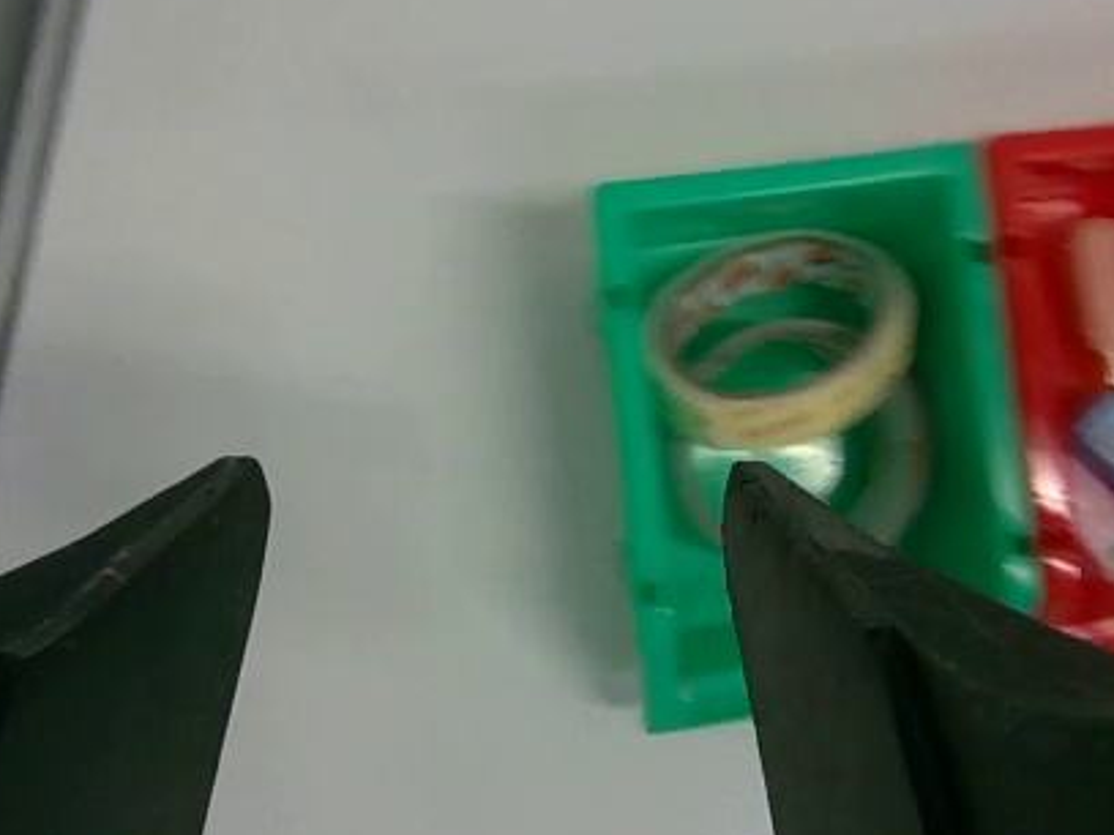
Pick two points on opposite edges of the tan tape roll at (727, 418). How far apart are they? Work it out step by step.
Actual size ~ 8.6 cm
Opposite edges: (658, 381), (912, 297)
Apparent size = sqrt((912 - 658)**2 + (381 - 297)**2) = 268 px
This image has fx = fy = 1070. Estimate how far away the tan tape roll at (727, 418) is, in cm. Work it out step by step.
Distance = focal length * actual size / apparent size = 1070 * 8.6 / 268 = 34.3 cm
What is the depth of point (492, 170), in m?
0.40
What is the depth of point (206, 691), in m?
0.12
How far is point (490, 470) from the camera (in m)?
0.40
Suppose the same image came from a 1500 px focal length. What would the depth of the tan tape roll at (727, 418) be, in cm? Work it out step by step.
Distance = focal length * actual size / apparent size = 1500 * 8.6 / 268 = 48.1 cm
